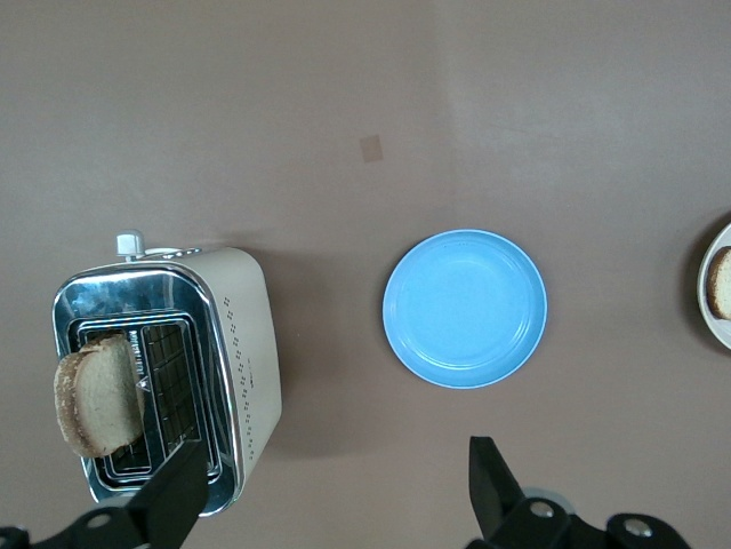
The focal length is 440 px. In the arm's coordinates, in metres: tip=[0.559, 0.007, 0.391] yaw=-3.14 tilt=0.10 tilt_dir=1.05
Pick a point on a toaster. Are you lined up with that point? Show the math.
Toaster: pixel (191, 309)
Spot straight below the gripper: (376, 274)
Error right in the picture: about -0.155 m
Error up in the picture: about 0.000 m
Picture right, in the arm's axes = (cos(yaw), sin(yaw)) = (cos(-3.14), sin(-3.14)) = (-1.000, -0.002)
Picture up, in the arm's axes = (-sin(yaw), cos(yaw)) = (0.002, -1.000)
Move = error right * picture right + error up * picture up = -0.155 * (-1.000, -0.002) + 0.000 * (0.002, -1.000) = (0.155, 0.000) m
Target = tip + move = (0.559, 0.007) + (0.155, 0.000) = (0.714, 0.007) m
Distance to move = sqrt(0.155^2 + 0.000^2) = 0.155 m
Lined up (within 0.02 m)? 0.155 >= 0.02, so no
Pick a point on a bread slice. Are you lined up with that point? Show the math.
Bread slice: pixel (99, 405)
Spot straight below the gripper: (376, 274)
Error right in the picture: about -0.231 m
Error up in the picture: about -0.078 m
Picture right, in the arm's axes = (cos(yaw), sin(yaw)) = (cos(-3.14), sin(-3.14)) = (-1.000, -0.002)
Picture up, in the arm's axes = (-sin(yaw), cos(yaw)) = (0.002, -1.000)
Move = error right * picture right + error up * picture up = -0.231 * (-1.000, -0.002) + (-0.078) * (0.002, -1.000) = (0.231, 0.078) m
Target = tip + move = (0.559, 0.007) + (0.231, 0.078) = (0.790, 0.085) m
Distance to move = sqrt(0.231^2 + 0.078^2) = 0.244 m
Lined up (within 0.02 m)? 0.244 >= 0.02, so no
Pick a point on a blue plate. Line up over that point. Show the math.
Blue plate: pixel (465, 303)
Spot straight below the gripper: (376, 274)
Error right in the picture: about 0.111 m
Error up in the picture: about -0.036 m
Picture right, in the arm's axes = (cos(yaw), sin(yaw)) = (cos(-3.14), sin(-3.14)) = (-1.000, -0.002)
Picture up, in the arm's axes = (-sin(yaw), cos(yaw)) = (0.002, -1.000)
Move = error right * picture right + error up * picture up = 0.111 * (-1.000, -0.002) + (-0.036) * (0.002, -1.000) = (-0.111, 0.036) m
Target = tip + move = (0.559, 0.007) + (-0.111, 0.036) = (0.448, 0.043) m
Distance to move = sqrt((-0.111)^2 + 0.036^2) = 0.117 m
Already lined up (within 0.02 m)? 0.117 >= 0.02, so no
